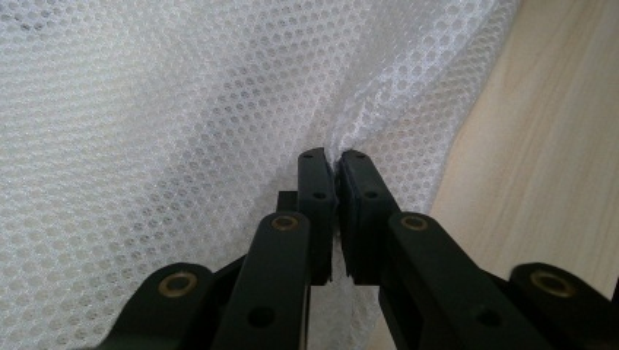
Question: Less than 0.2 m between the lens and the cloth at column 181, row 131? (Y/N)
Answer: Y.

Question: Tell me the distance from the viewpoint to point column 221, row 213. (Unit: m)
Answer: 0.110 m.

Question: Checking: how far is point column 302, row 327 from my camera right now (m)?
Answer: 0.050 m.

